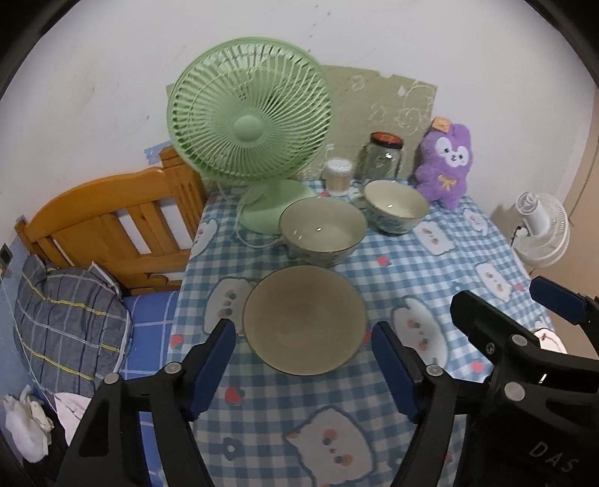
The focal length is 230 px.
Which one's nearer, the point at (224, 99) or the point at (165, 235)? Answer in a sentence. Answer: Of the point at (224, 99) and the point at (165, 235), the shallower in depth is the point at (224, 99).
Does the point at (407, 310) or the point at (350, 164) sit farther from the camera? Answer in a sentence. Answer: Checking the point at (407, 310) against the point at (350, 164), the farther from the camera turns out to be the point at (350, 164).
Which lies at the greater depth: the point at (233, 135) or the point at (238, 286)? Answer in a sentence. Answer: Between the point at (233, 135) and the point at (238, 286), the object deeper in the scene is the point at (238, 286).
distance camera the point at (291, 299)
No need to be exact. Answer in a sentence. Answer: Along the camera's viewing axis, the point at (291, 299) is 27 cm out.
